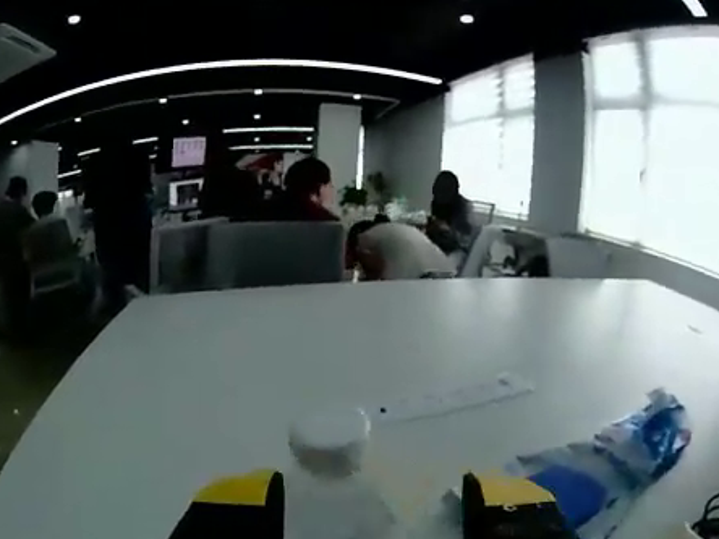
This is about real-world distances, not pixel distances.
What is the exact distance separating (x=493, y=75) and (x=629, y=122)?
2118 millimetres

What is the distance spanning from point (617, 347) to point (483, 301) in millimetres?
360

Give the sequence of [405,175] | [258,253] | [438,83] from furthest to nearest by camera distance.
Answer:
[405,175]
[438,83]
[258,253]

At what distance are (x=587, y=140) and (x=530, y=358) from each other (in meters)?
2.824

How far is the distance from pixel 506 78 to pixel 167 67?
4.305 meters

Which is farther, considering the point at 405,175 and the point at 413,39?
the point at 405,175

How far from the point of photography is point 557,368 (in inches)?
19.49

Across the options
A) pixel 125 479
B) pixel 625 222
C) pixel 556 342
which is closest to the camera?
pixel 125 479

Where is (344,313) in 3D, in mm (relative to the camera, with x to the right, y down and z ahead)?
(-34, 94, 742)

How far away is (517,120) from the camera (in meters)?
3.253

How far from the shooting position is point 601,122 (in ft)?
7.240

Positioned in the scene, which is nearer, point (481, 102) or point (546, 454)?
point (546, 454)

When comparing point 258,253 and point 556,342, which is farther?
point 258,253

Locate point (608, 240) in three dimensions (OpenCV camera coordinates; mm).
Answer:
(1969, -298, 2224)

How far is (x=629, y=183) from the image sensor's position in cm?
202.1

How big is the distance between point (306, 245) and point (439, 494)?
912 mm

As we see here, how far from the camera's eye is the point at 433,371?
0.503 m

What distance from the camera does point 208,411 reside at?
0.392 m

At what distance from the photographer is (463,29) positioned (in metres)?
3.279

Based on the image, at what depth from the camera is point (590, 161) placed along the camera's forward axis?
2402 mm

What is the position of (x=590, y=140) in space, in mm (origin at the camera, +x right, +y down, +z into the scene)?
(1969, -1219, 2368)

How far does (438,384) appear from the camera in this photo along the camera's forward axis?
467 millimetres

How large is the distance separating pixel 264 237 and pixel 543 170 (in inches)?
114.70
